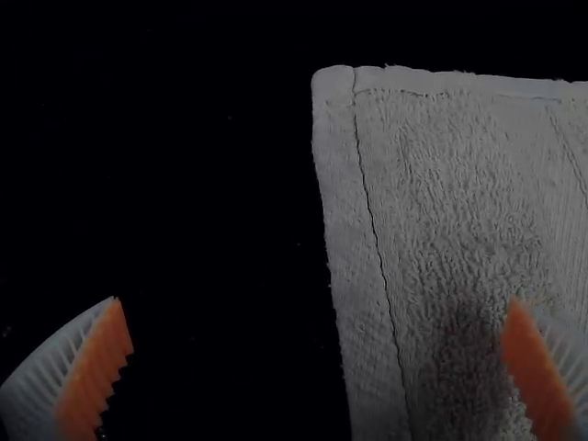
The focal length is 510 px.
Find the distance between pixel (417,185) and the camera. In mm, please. 141 mm
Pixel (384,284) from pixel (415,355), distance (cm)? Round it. 2 cm
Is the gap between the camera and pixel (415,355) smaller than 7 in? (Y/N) Y
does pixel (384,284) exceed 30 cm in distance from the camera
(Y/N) N
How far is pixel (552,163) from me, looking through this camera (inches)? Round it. 6 in
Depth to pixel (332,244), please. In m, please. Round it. 0.13 m
